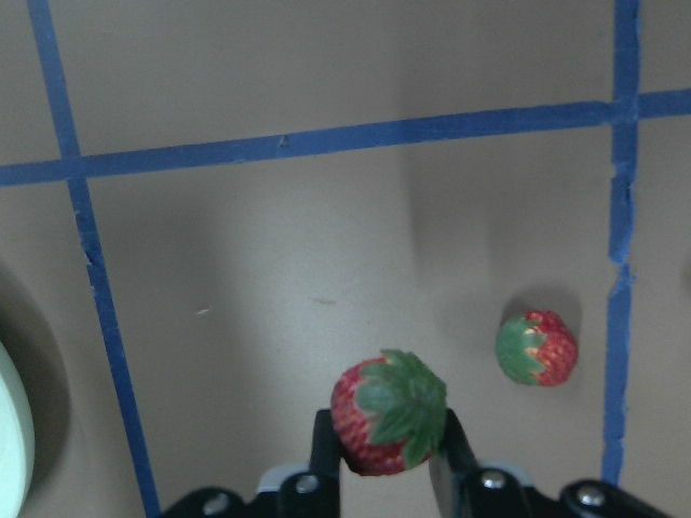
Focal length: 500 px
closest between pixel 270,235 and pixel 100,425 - pixel 270,235
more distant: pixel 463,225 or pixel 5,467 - pixel 5,467
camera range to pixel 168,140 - 8.6 inches
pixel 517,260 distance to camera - 8.4 inches
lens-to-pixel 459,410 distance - 9.3 inches
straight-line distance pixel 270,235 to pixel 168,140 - 2.4 inches
